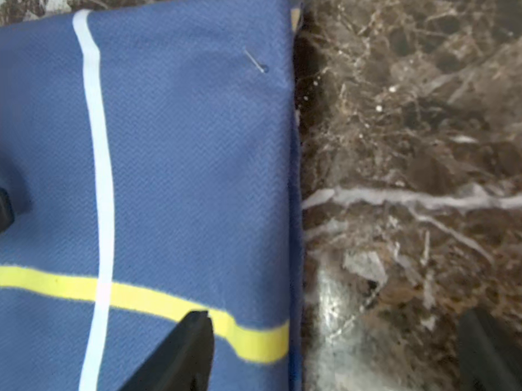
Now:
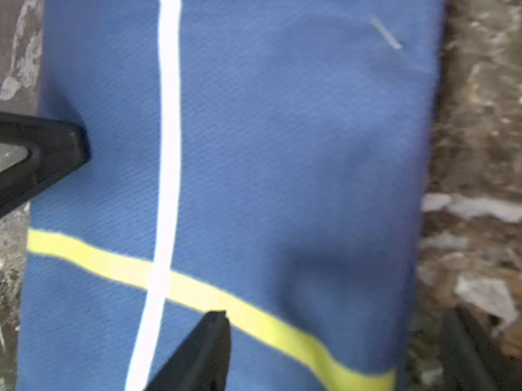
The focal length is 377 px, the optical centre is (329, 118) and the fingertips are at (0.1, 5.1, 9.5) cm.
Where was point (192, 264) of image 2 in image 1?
[129, 272]
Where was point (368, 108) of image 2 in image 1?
[246, 119]
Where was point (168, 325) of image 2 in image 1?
[114, 330]
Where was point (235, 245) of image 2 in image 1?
[163, 249]
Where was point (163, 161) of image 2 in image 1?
[98, 187]
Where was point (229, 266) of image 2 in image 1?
[159, 268]
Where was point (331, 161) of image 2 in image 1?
[225, 166]
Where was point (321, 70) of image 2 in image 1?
[210, 94]
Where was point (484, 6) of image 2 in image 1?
[345, 38]
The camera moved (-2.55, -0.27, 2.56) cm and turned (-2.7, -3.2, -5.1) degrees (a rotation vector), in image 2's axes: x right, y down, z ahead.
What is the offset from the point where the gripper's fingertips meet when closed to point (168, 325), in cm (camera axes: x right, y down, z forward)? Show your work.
Match in image 1: (114, 330)
Lens distortion: small
With the camera's turn undone = (114, 330) rotated by (2.7, 3.2, 5.1) degrees = (130, 284)
Disparity in y = 284 - 325 = -41 px
Pixels from centre = 284 - 118 = 166 px
Depth = (focal length * move down - pixels from centre * move ahead) / disparity = (377 * (-0.27) - 166 * 2.56) / (-41) = (-101.79 - 424.96) / (-41) = -526.75 / (-41) = 12.8 cm
Right of the camera ≈ -5.5 cm
Down from the camera ≈ 6.5 cm
From the fingertips = (right, down, depth) - fingertips = (-5.5, 6.5, 12.8) - (0.1, 5.1, 9.5) = (-5.6, 1.4, 3.3) cm
Is that point where the fingertips would close? no
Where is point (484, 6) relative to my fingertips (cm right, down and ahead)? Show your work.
Match in image 1: (345, 38)
Lens distortion: small
With the camera's turn undone = (345, 38) rotated by (2.7, 3.2, 5.1) degrees = (374, 22)
Disparity in x = 374 - 484 = -110 px
Pixels from centre = 374 - 329 = 45 px
Depth = (focal length * move right - pixels from centre * move ahead) / disparity = (377 * (-2.55) - 45 * 2.56) / (-110) = (-961.35 - 115.2) / (-110) = -1076.55 / (-110) = 9.8 cm
Right of the camera ≈ 4.1 cm
Down from the camera ≈ -2.7 cm
From the fingertips = (right, down, depth) - fingertips = (4.1, -2.7, 9.8) - (0.1, 5.1, 9.5) = (4.0, -7.8, 0.3) cm
Is that point where the fingertips would close? no
